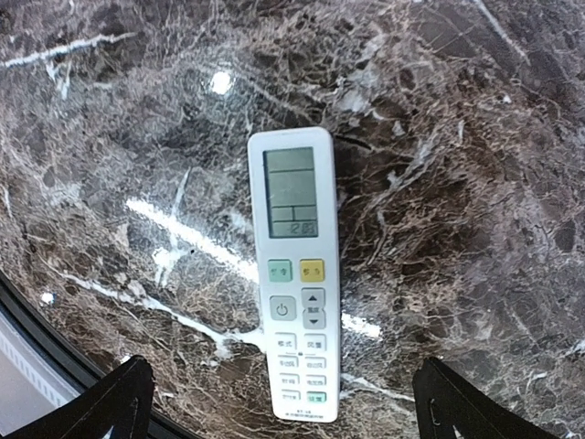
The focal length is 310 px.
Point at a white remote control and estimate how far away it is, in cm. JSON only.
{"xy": [289, 160], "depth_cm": 12.8}
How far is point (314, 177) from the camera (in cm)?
12.6
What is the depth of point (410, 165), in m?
0.134
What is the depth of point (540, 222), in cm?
12.2
